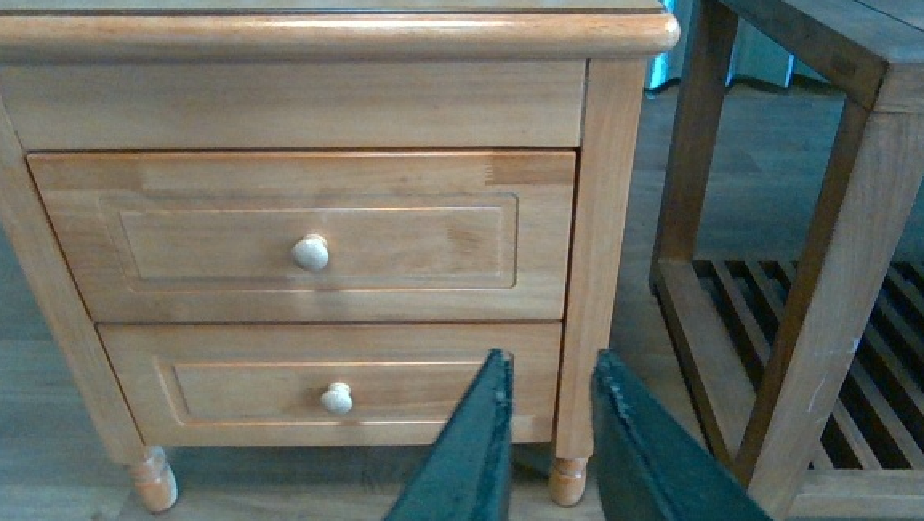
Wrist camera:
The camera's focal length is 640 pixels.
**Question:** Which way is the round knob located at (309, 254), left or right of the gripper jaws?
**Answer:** For the round knob located at (309, 254), it's left.

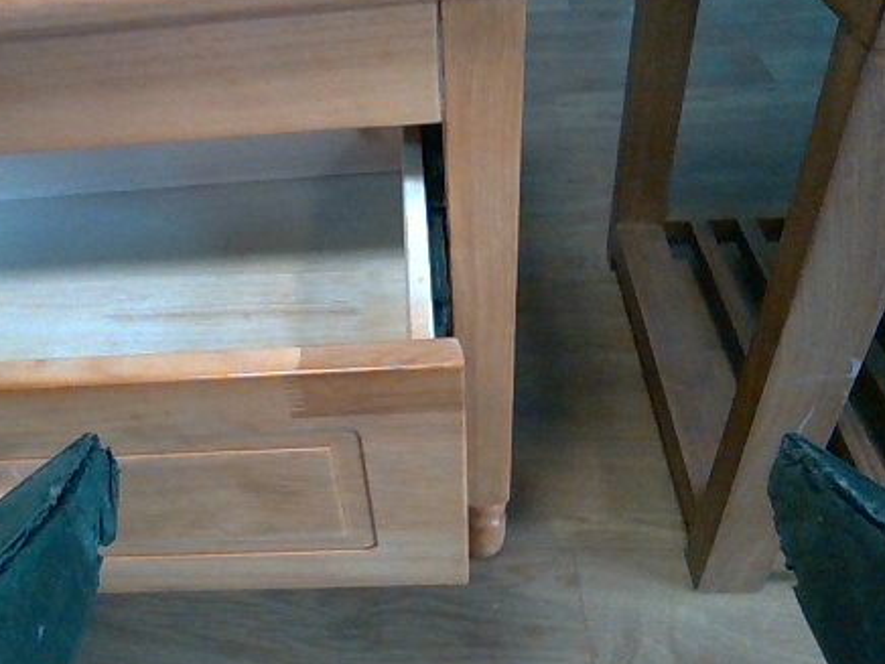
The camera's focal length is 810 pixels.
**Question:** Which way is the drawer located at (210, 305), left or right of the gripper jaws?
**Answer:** For the drawer located at (210, 305), it's left.

